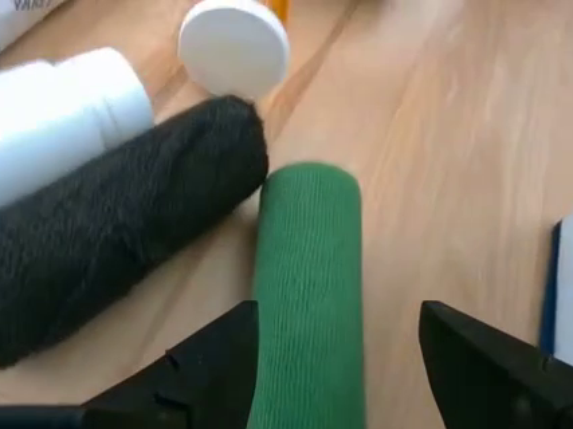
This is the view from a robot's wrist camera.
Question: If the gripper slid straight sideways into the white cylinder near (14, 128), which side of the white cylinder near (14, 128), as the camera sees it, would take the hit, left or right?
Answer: right

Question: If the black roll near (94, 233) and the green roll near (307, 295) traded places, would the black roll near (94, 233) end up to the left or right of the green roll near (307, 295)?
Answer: right

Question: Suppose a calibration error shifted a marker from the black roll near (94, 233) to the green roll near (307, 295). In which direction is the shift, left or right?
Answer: right

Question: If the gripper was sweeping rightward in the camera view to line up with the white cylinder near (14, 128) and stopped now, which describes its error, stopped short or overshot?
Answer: overshot

